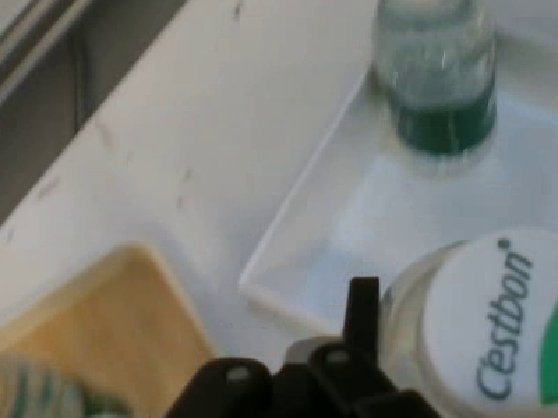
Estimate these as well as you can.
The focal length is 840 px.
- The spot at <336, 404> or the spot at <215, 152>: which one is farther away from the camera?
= spot at <215, 152>
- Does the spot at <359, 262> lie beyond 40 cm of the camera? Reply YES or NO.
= YES
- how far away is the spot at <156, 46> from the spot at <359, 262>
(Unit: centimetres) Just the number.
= 22.8
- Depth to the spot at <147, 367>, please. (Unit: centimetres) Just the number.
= 51.5
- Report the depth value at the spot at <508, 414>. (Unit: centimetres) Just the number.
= 13.8
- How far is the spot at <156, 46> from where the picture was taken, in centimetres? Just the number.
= 60.9
